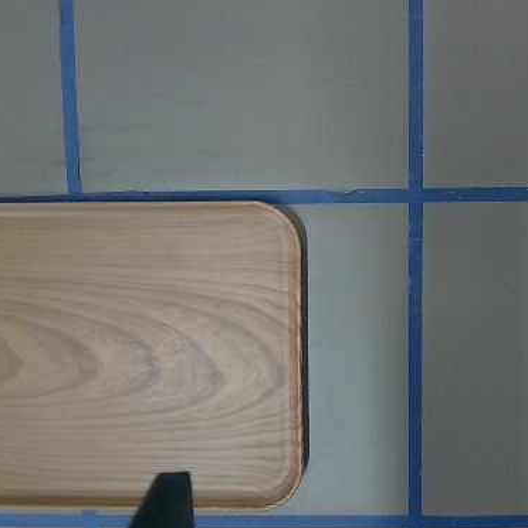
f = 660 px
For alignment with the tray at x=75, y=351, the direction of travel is left.
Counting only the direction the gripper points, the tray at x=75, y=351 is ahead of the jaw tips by 31.6cm.
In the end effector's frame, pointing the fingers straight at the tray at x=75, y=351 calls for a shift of 20.6cm left and 5.2cm down.
